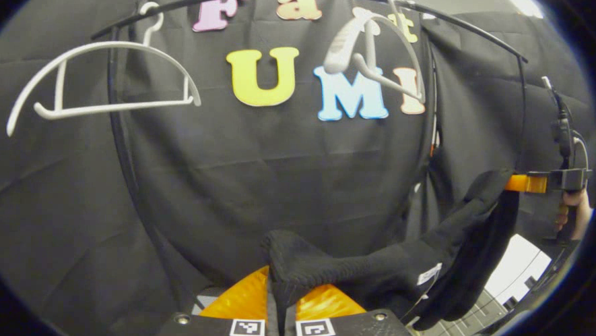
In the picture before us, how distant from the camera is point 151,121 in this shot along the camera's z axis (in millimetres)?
814

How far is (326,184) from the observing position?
3.684ft

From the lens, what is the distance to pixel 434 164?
1277 millimetres

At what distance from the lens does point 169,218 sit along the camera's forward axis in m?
0.933

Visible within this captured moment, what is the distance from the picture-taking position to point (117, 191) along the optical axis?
0.652 metres

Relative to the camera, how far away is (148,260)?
72.0 cm

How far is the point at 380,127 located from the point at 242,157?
77.6 centimetres

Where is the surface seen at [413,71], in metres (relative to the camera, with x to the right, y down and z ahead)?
(0.753, -0.670, 1.092)

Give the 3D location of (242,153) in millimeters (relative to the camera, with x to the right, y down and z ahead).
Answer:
(-262, -77, 994)

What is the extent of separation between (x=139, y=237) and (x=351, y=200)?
3.643ft

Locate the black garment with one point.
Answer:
(386, 269)

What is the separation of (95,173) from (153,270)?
56.8 cm

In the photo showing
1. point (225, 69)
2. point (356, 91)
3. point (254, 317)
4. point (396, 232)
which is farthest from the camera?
point (396, 232)

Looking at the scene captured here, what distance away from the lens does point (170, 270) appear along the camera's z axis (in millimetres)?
851

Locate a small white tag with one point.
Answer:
(429, 274)

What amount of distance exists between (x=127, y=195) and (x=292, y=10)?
4.367 feet

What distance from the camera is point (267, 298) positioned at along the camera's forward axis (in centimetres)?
8.0

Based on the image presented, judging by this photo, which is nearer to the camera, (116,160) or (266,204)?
(116,160)

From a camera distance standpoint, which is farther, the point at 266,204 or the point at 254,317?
the point at 266,204
